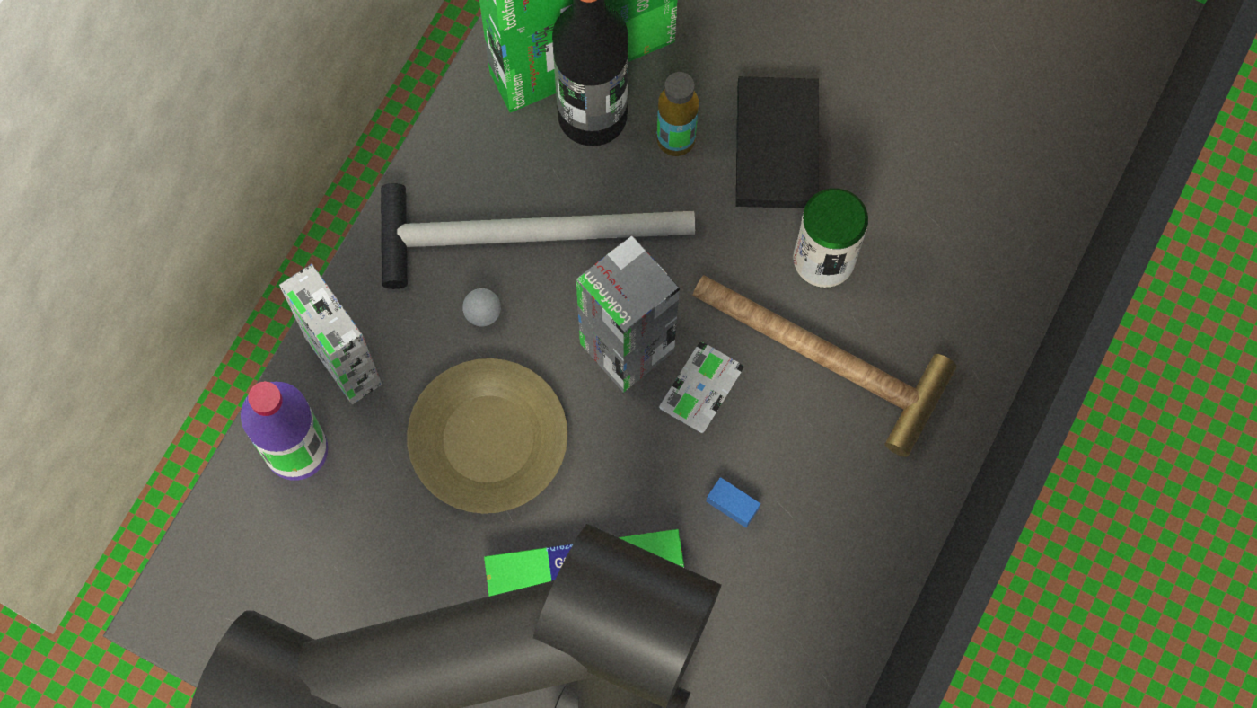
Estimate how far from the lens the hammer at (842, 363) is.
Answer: 6.6 feet.
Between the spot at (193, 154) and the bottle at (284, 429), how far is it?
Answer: 2.3 feet.
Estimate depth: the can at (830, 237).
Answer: 6.4 feet.
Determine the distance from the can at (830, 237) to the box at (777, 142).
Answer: 0.6 feet.
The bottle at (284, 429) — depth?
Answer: 6.1 feet.
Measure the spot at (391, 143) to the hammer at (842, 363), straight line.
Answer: 4.0 feet.
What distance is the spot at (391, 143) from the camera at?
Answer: 9.9 feet.
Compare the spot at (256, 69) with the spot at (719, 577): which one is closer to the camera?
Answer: The spot at (719, 577).
